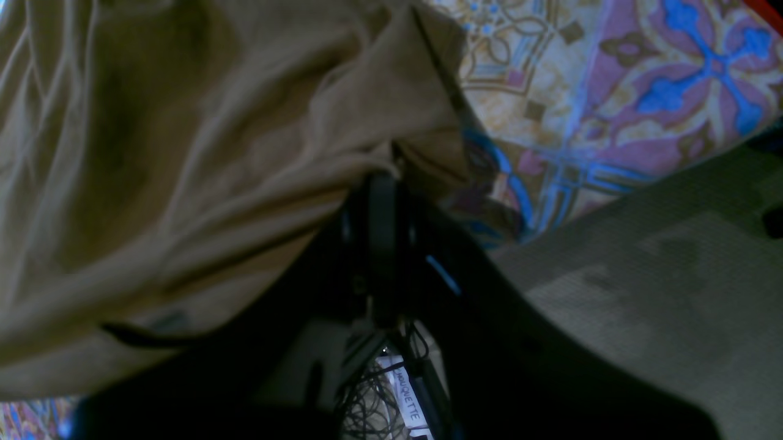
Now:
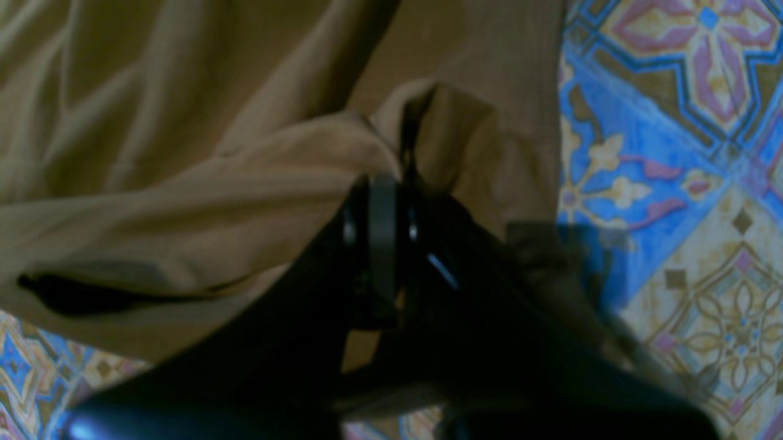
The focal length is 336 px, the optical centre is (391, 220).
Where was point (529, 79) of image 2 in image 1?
out of view
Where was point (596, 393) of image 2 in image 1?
on the gripper
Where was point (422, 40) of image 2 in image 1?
out of view
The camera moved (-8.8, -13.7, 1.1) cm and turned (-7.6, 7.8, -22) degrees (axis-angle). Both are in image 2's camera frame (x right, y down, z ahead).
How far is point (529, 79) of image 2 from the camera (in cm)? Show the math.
Same point in image 1: out of view, so can't triangulate
Depth ≈ 12.5 cm
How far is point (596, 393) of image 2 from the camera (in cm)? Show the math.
Same point in image 1: it moves with the camera, so can't triangulate
Depth ≈ 4.8 cm
